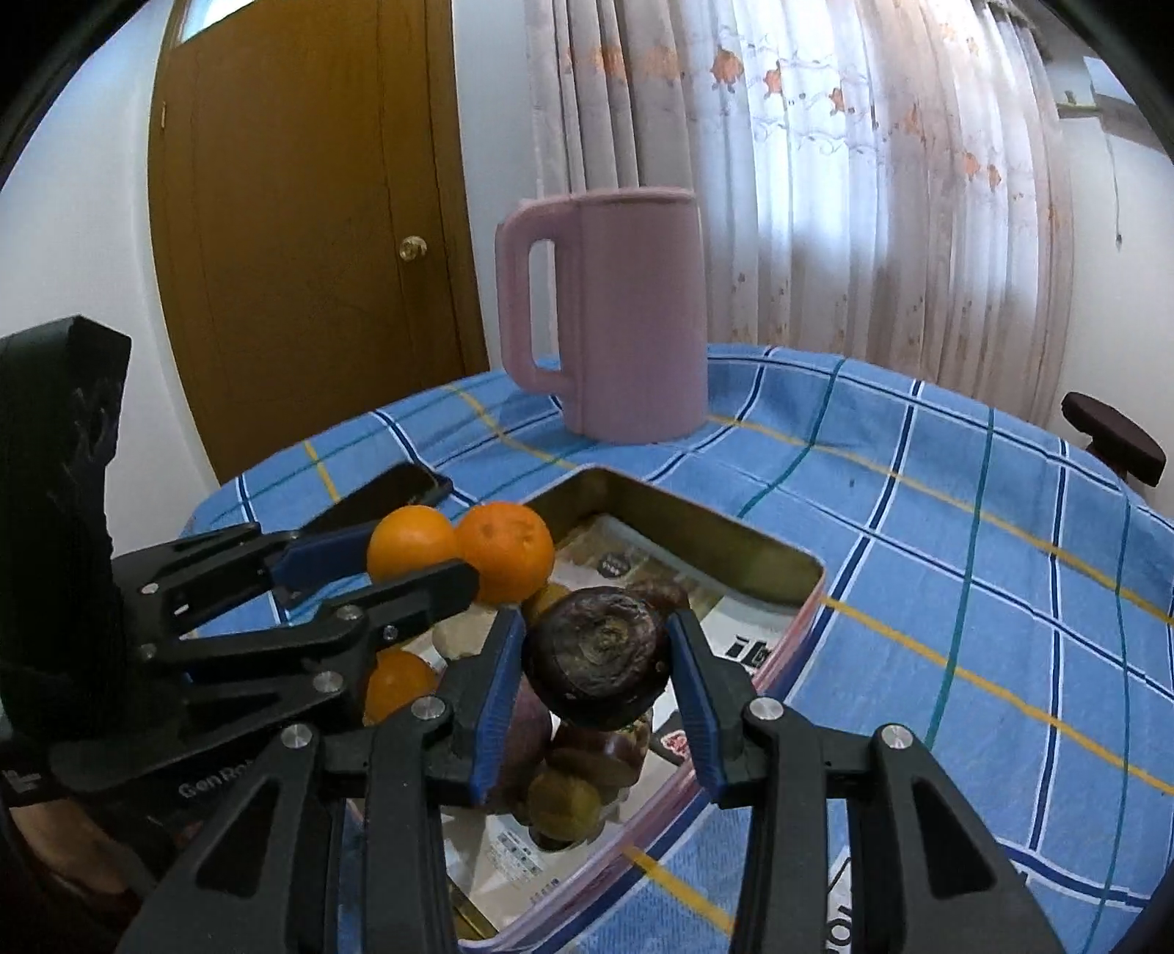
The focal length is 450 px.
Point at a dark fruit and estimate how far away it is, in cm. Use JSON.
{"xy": [596, 650], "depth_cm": 10.9}
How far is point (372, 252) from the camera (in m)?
0.788
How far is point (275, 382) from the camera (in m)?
0.813
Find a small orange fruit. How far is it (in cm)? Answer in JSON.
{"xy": [503, 538], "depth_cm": 18.6}
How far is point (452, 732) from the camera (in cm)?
7.4
